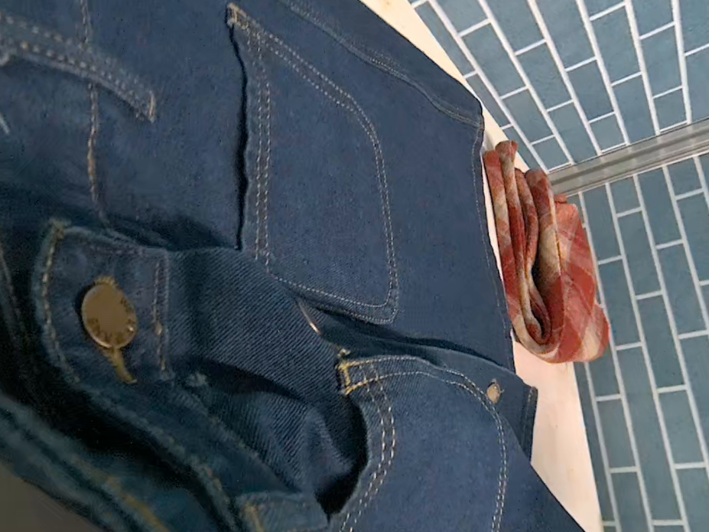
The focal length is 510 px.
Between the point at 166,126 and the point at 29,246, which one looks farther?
the point at 166,126

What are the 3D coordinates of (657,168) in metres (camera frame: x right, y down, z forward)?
(0.461, -0.137, 0.748)

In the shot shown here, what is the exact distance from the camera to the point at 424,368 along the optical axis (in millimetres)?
231

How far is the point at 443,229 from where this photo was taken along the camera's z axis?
1.227 feet

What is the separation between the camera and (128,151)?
170 mm

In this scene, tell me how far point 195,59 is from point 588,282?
54.6 cm

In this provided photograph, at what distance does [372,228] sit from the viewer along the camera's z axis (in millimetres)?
290

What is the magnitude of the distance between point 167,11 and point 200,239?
83 millimetres

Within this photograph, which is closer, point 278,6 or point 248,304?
point 248,304

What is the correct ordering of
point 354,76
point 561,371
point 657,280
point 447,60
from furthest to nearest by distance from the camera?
point 657,280
point 561,371
point 447,60
point 354,76

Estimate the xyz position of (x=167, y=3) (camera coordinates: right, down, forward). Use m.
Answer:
(-0.070, -0.092, 0.199)

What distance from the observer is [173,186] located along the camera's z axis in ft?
0.602

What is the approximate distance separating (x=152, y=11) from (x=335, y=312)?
0.136 meters

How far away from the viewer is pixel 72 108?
0.154 m

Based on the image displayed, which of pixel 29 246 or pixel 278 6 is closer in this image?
pixel 29 246

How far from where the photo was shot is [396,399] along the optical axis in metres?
0.210

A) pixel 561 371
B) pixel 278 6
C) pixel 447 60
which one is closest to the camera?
pixel 278 6

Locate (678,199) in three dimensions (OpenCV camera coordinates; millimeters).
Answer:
(477, -90, 721)

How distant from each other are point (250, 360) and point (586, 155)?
2.452 ft

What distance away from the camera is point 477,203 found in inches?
17.80

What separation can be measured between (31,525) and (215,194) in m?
0.110

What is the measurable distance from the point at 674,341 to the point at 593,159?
0.920ft

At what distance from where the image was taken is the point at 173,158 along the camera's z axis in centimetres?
18.6
